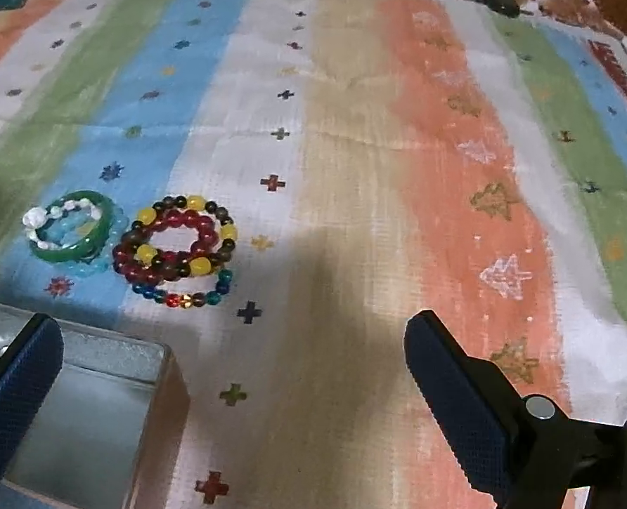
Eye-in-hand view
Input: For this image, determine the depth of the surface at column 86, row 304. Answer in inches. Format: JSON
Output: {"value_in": 10.6}
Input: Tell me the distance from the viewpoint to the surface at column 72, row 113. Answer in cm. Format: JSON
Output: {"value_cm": 38.4}
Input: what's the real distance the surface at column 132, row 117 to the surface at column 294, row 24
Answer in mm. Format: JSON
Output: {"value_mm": 265}
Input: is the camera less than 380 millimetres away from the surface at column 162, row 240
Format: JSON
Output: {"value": true}
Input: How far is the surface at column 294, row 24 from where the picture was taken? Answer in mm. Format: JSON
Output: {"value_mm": 513}
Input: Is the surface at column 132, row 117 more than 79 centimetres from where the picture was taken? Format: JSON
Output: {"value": false}
